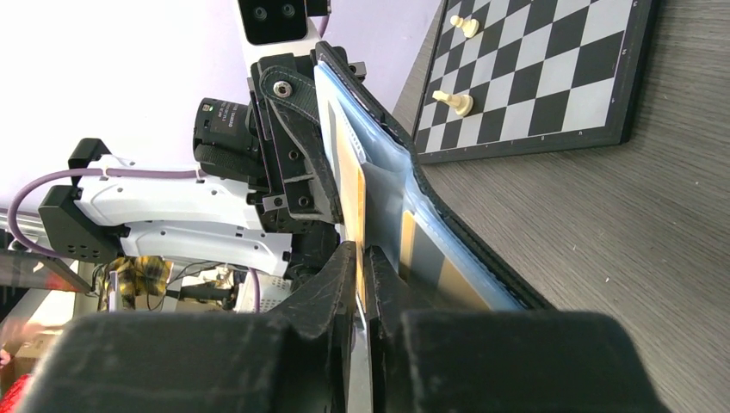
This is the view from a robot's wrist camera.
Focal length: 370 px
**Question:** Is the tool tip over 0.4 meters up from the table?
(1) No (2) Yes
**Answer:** (1)

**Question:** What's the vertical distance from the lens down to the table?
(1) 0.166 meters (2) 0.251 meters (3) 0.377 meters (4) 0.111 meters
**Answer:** (2)

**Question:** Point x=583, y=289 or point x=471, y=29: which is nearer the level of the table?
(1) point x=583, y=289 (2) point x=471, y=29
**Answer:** (1)

